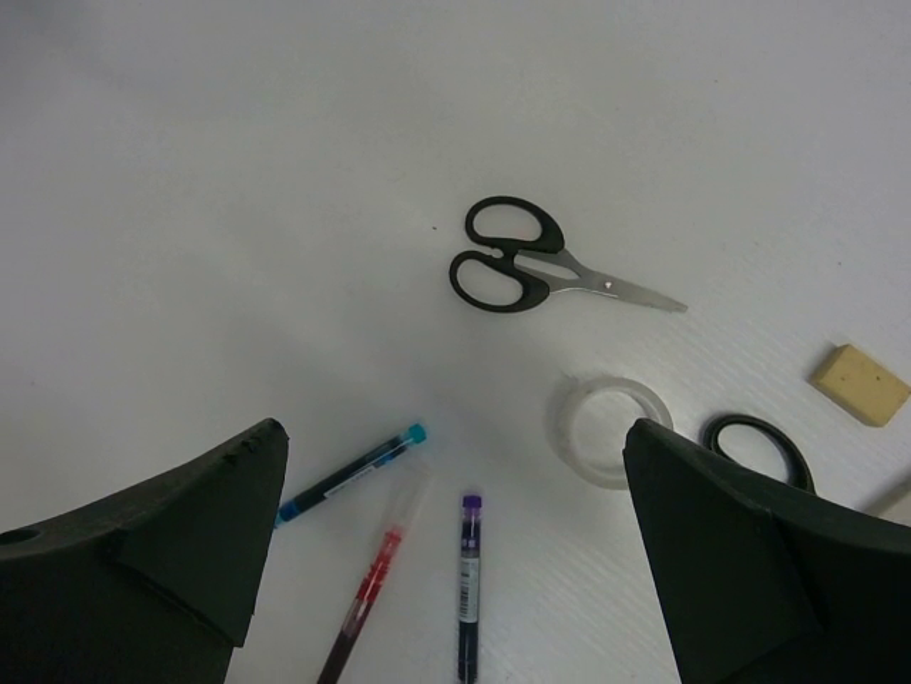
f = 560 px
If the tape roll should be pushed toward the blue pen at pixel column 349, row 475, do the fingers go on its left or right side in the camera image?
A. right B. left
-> A
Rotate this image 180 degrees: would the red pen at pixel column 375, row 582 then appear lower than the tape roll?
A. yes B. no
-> B
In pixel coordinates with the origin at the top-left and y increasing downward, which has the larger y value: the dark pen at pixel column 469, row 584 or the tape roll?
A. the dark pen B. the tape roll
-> A
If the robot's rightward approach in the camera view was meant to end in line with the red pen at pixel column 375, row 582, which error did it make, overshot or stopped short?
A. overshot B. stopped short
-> A
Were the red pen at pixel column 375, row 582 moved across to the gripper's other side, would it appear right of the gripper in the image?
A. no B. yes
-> B
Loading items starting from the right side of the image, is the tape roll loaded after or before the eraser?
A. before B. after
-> B
